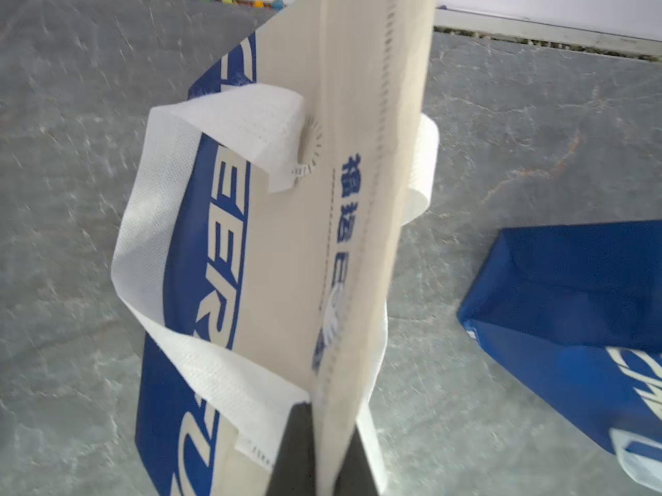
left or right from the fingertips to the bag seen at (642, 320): right
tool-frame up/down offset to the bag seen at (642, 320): 3 inches down
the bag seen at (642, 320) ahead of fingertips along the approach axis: 5 inches
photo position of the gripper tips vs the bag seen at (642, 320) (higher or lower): lower
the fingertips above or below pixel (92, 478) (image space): above
